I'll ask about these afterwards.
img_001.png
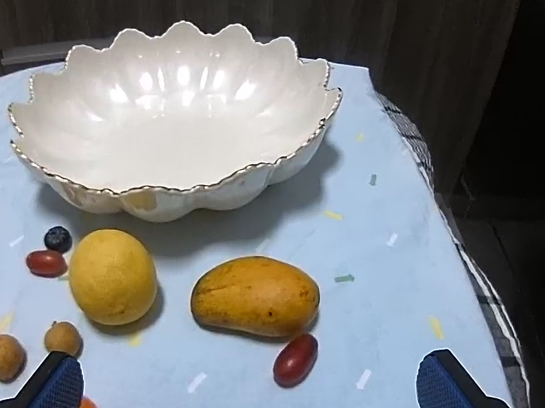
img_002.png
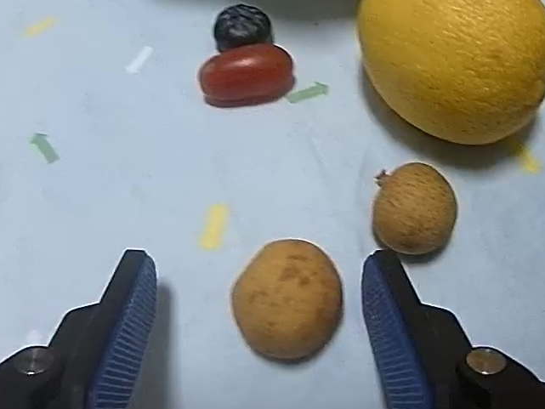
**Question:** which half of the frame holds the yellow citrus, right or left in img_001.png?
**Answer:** left

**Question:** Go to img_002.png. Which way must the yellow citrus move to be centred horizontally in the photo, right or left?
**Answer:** left

